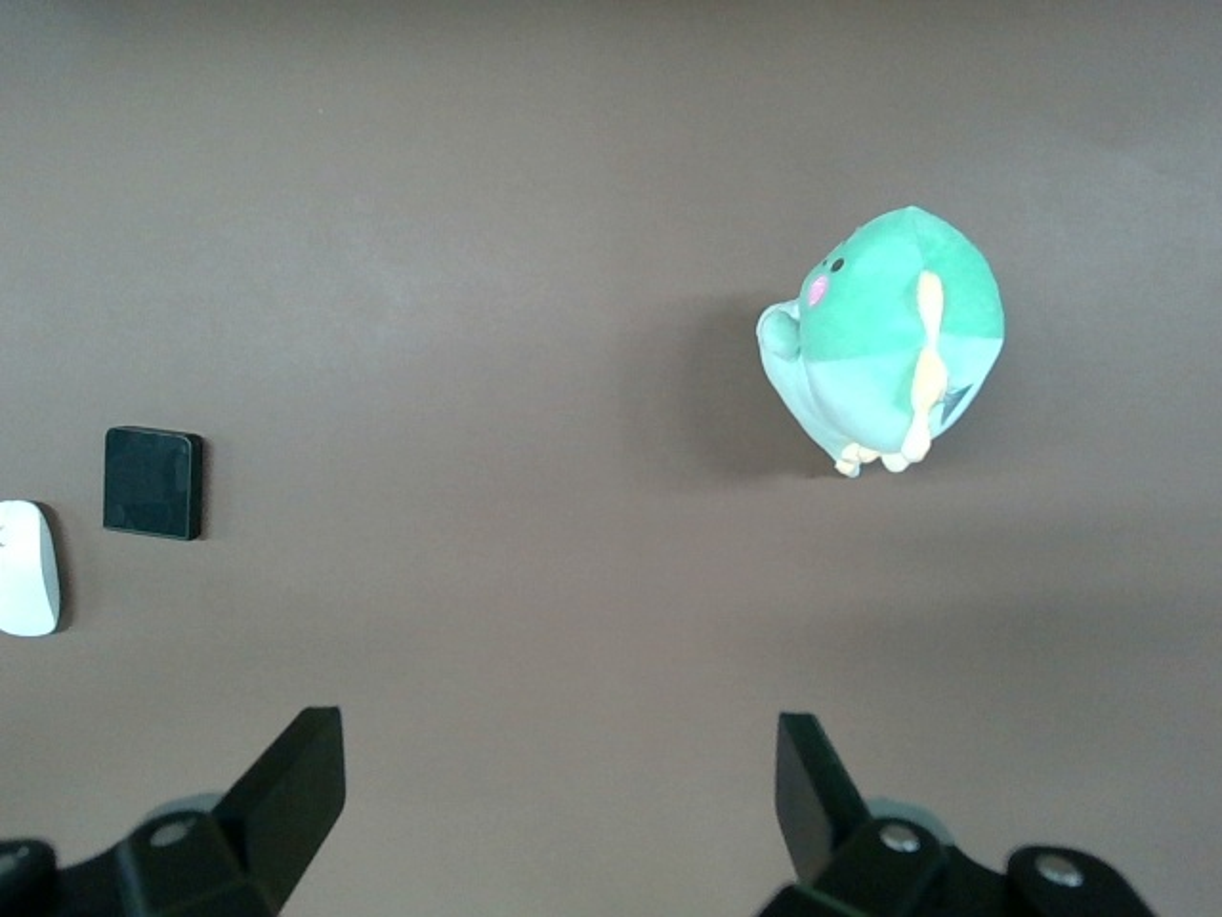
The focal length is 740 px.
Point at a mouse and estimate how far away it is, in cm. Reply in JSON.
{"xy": [29, 566], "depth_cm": 59.1}
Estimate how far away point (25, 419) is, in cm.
59.8
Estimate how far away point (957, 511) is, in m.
0.544
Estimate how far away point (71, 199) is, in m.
0.573
